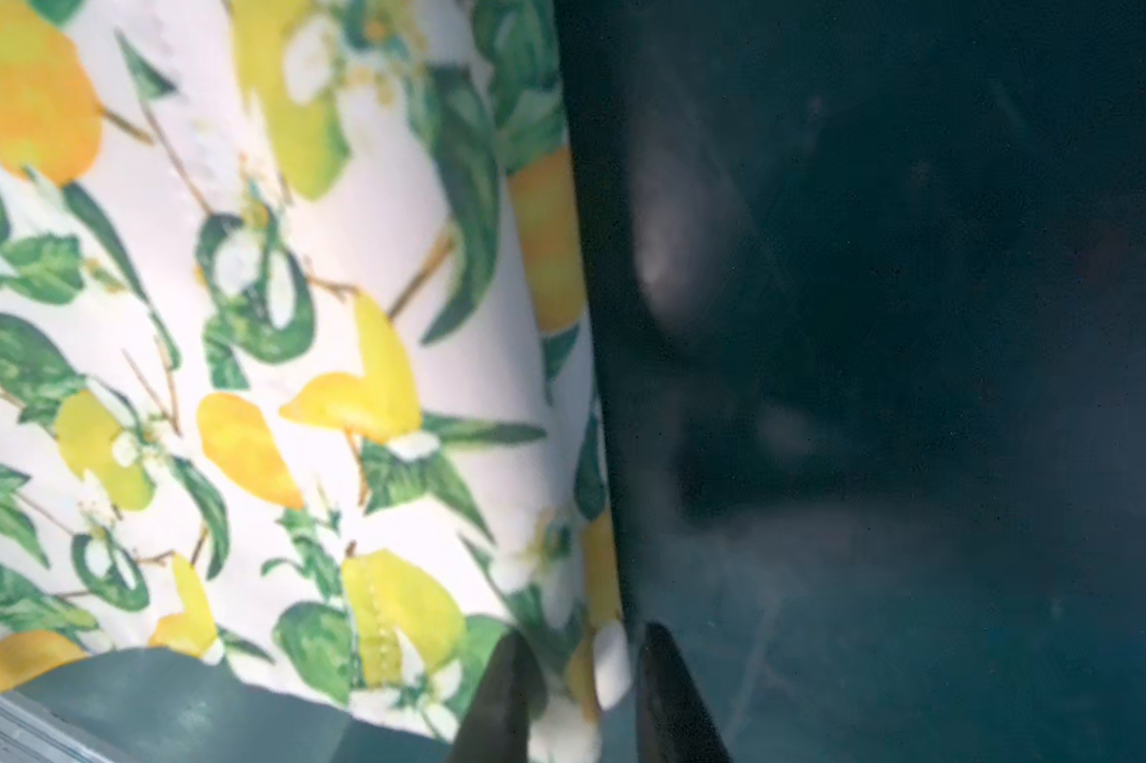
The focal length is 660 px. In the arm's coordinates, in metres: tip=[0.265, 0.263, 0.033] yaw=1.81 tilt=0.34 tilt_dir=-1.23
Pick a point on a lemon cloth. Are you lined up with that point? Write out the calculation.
Lemon cloth: at (104, 212)
Going straight down, the gripper lands at: (560, 670)
Offset right in the picture ≈ -0.062 m
Offset up in the picture ≈ 0.058 m
Picture right, in the arm's axes = (cos(yaw), sin(yaw)) = (cos(1.81), sin(1.81)) = (-0.237, 0.972)
Picture up, in the arm's axes = (-sin(yaw), cos(yaw)) = (-0.972, -0.237)
Move = offset right × picture right + offset up × picture up = -0.062 × (-0.237, 0.972) + 0.058 × (-0.972, -0.237) = (-0.042, -0.074) m
Goal = tip + move = (0.265, 0.263) + (-0.042, -0.074) = (0.223, 0.189) m
Length of the move = √((-0.042)² + (-0.074)²) = 0.085 m
Lined up (within 0.02 m)? 0.085 ≥ 0.02, so no
